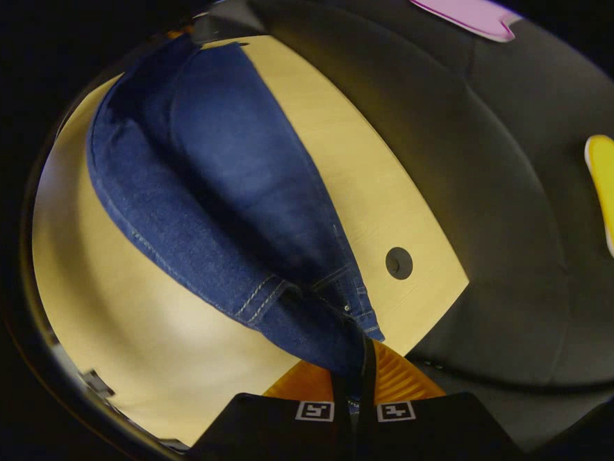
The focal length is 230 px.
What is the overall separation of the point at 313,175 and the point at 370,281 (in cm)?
18.8

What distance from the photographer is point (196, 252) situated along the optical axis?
14.0 centimetres

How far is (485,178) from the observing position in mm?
209

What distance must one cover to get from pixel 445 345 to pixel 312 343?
0.514m

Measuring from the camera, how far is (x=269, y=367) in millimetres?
208

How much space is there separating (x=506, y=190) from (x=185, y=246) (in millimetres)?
337

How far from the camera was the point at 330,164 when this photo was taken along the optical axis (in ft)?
1.096

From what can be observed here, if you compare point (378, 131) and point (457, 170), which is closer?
point (457, 170)

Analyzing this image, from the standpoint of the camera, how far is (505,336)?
0.248 m

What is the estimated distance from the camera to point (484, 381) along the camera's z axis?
25.1 cm

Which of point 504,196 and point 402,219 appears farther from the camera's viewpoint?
point 402,219

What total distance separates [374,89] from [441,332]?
2.006ft

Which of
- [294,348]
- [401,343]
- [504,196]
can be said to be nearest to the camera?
[294,348]

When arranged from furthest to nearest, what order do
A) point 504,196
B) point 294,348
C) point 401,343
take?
1. point 401,343
2. point 504,196
3. point 294,348

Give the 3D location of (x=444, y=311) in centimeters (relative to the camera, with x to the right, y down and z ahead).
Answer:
(24.4, 16.5, 32.0)

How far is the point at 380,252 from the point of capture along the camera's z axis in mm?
314

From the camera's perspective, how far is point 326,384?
0.265 feet

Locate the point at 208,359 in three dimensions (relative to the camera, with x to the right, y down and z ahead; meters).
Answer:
(-0.123, 0.161, 0.199)

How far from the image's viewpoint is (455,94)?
0.171 m

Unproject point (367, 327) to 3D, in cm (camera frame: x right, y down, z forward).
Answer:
(7.6, 14.6, 26.2)

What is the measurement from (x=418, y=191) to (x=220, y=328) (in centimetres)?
40.0

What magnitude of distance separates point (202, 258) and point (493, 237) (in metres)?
0.358

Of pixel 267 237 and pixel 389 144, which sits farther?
pixel 389 144
